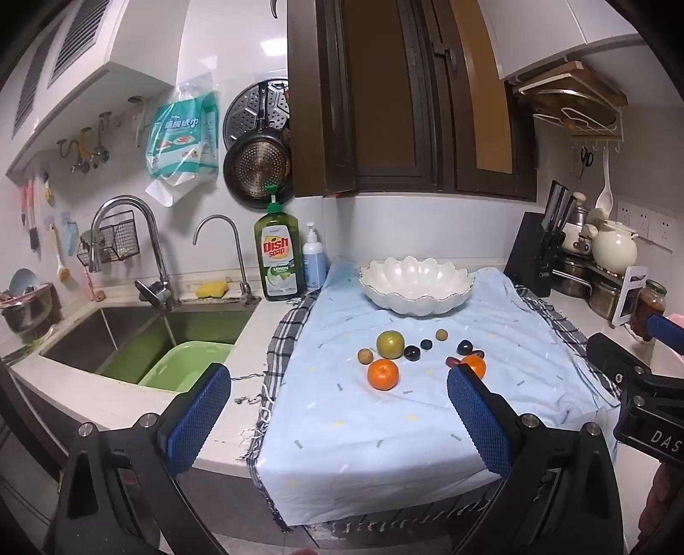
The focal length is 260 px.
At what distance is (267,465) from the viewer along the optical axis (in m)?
0.248

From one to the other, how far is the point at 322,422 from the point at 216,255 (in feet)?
2.056

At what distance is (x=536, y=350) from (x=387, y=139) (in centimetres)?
73.9

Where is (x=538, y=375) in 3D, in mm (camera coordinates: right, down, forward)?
(335, 142, 329)

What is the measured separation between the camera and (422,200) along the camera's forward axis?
2.234ft

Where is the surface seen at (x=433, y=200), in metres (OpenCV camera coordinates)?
(0.268, -0.254, 0.680)

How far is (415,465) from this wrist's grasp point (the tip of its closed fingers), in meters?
0.215

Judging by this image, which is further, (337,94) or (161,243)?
(161,243)

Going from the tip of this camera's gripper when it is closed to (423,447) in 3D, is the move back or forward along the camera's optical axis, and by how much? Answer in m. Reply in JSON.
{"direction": "forward", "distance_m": 0.126}

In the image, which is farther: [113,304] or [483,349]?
[113,304]

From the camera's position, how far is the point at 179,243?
2.377ft

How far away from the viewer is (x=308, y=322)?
54.8cm

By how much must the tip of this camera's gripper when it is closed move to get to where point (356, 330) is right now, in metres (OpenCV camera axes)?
(0.034, 0.045, 0.381)

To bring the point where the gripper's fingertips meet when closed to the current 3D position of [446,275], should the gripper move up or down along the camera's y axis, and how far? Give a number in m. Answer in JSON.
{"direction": "up", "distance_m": 0.076}

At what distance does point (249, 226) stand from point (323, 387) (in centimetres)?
52.8

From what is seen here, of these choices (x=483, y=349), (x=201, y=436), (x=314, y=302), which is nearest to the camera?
(x=201, y=436)

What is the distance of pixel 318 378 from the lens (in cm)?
38.7

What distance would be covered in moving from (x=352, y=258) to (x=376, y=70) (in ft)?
2.154

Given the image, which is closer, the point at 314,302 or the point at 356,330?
the point at 356,330

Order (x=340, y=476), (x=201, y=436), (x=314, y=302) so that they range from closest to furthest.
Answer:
(x=201, y=436), (x=340, y=476), (x=314, y=302)

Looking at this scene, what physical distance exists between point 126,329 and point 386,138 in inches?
45.63

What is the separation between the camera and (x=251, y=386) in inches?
14.80

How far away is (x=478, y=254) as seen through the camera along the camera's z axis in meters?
0.742

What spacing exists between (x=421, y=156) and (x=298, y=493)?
92.3 centimetres

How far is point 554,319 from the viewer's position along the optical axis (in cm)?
47.5

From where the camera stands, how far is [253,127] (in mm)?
587

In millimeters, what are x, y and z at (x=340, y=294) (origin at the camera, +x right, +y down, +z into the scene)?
(5, 11, 677)
